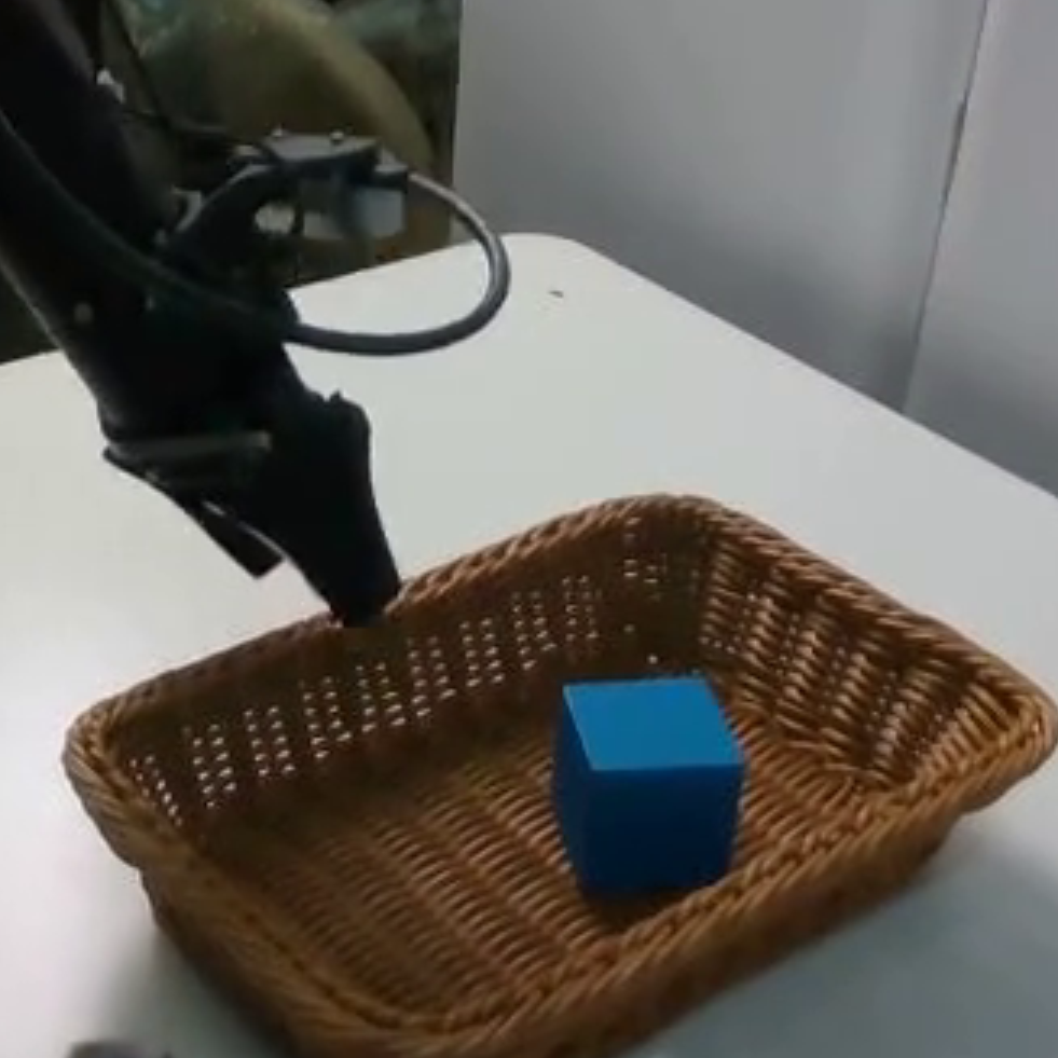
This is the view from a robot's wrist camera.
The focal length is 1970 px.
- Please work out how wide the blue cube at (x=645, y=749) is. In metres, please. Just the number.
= 0.062
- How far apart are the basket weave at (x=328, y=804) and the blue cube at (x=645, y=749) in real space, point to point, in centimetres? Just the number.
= 11.9
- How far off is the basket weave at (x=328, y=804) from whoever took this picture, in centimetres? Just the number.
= 69.7
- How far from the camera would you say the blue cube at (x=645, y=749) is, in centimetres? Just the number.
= 63.8
